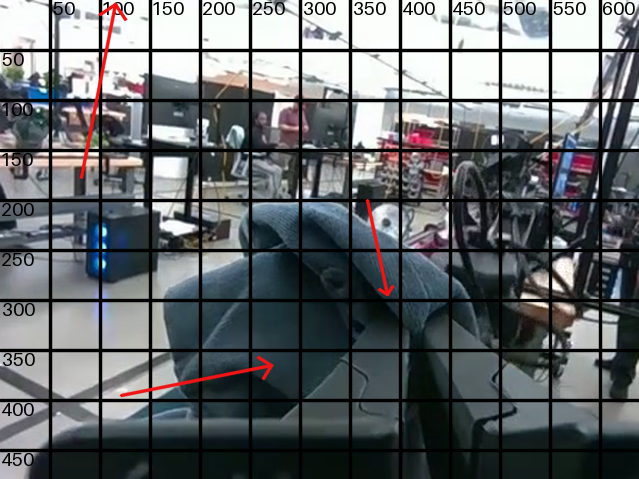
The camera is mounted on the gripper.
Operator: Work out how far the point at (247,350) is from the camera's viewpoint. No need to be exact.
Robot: About 0.1 meters.
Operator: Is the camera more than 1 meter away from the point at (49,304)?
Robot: yes
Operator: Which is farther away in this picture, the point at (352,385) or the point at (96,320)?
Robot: Looks like the point at (96,320).
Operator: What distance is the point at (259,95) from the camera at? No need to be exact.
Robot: 5.3 meters.
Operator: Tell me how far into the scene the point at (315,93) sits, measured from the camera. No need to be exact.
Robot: It's 5.4 meters away.
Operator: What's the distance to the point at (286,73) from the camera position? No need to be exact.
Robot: The depth is 5.4 meters.
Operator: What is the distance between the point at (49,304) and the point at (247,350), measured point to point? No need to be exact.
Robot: Roughly 3.4 meters.
